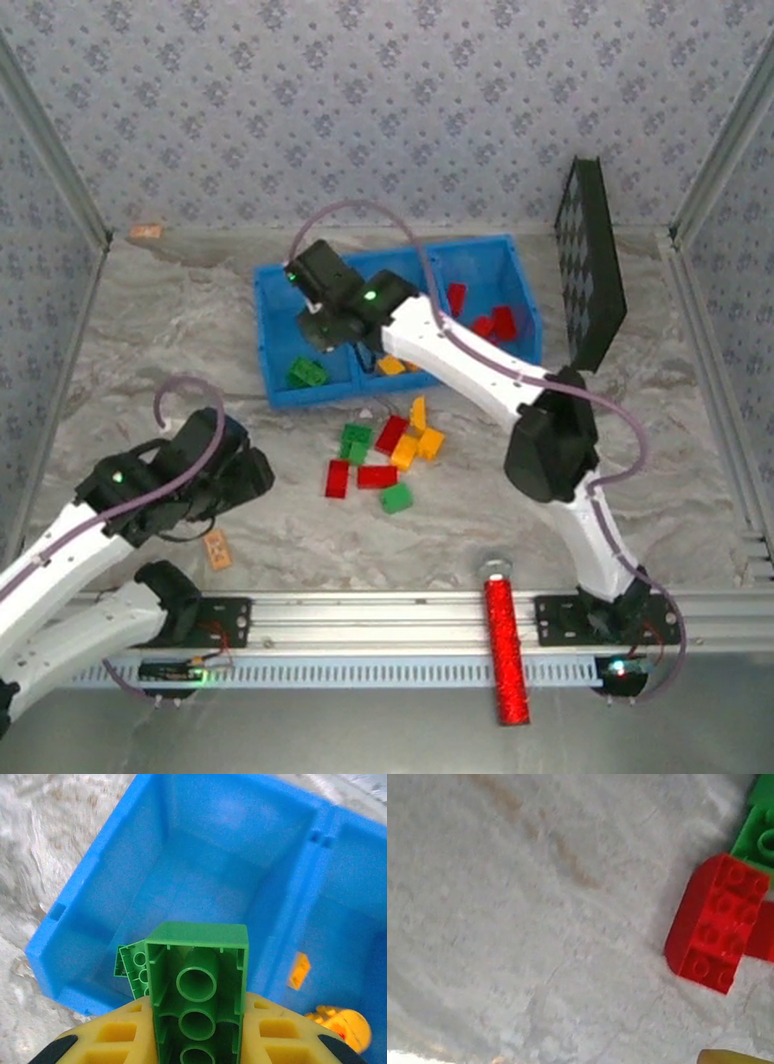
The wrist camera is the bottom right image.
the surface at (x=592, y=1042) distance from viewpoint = 9.6 inches.
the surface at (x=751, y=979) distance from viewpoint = 11.0 inches.
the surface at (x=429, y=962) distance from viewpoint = 8.2 inches.
